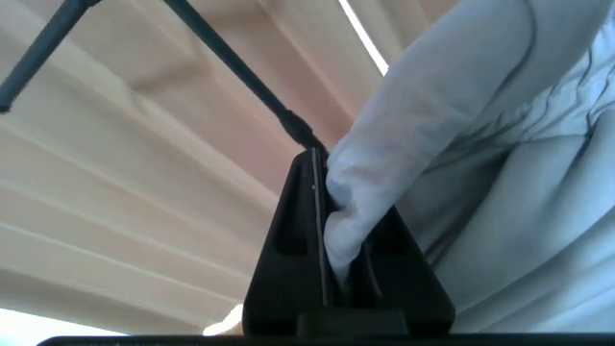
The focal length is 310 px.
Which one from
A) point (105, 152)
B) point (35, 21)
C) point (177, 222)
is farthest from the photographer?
point (177, 222)

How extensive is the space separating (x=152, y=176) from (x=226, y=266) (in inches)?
18.51

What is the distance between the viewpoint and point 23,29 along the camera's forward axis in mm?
510

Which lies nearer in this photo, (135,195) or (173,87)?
(173,87)

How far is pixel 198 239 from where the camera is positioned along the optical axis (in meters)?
0.953

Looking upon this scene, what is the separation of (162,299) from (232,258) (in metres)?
0.278

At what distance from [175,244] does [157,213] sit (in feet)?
0.486

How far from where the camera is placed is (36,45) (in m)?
0.381

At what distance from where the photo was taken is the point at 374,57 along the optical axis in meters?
0.566

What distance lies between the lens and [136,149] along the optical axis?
69.4 centimetres

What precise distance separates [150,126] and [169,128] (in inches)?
1.51

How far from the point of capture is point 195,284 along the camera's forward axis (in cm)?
110.5

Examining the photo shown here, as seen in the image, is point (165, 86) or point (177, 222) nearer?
point (165, 86)

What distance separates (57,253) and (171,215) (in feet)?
1.033

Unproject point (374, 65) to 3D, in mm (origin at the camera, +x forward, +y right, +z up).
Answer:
(582, 132, 200)

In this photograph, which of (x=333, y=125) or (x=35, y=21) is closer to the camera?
(x=35, y=21)

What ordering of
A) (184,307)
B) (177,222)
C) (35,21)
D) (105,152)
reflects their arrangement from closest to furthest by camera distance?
(35,21) < (105,152) < (177,222) < (184,307)

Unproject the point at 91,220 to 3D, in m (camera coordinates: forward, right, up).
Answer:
(0.792, -0.540, -0.123)

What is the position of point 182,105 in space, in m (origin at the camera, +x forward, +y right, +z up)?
(0.620, -0.241, 0.134)

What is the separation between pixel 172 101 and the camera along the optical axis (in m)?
0.610

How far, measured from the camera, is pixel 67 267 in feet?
2.858

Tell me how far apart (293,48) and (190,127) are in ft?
0.880

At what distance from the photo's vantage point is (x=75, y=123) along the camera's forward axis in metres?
0.628
